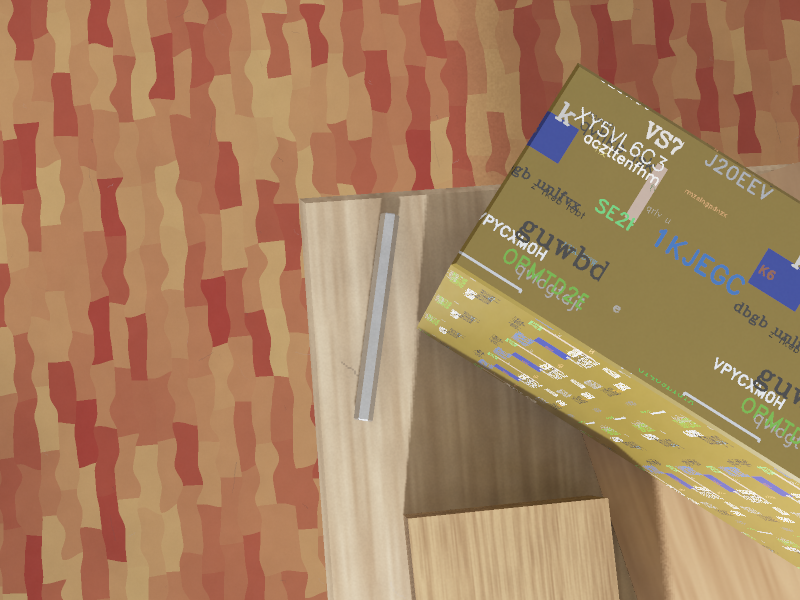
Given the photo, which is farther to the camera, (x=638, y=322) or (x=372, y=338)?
(x=372, y=338)

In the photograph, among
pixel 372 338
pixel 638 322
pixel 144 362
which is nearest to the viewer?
pixel 638 322

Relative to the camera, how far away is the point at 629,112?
1.407 ft

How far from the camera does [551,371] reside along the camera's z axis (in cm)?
50.9

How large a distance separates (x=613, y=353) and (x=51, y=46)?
1082mm

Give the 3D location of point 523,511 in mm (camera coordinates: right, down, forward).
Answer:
(38, 65, 581)

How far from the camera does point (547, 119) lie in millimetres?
428

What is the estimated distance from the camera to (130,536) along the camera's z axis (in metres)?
1.410

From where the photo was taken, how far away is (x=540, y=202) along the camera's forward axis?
16.79 inches

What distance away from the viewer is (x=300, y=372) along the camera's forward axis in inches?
56.07

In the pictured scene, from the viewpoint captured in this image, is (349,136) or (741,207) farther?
(349,136)

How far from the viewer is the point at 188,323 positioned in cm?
142.5

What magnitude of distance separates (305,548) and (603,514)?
85.0cm

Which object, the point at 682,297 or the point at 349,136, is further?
the point at 349,136

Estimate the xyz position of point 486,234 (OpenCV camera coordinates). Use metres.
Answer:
(0.019, -0.015, 0.425)

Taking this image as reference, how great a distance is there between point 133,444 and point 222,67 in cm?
29.3

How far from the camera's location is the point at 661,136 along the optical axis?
42.9cm

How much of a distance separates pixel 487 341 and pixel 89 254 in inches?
36.65

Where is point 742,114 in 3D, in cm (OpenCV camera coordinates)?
(26.2, -14.2, 145.1)

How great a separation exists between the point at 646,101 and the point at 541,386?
91.6 cm

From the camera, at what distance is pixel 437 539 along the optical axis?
58.0 centimetres

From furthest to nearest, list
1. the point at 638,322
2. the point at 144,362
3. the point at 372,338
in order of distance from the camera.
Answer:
the point at 144,362 → the point at 372,338 → the point at 638,322

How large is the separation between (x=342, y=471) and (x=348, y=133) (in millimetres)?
836
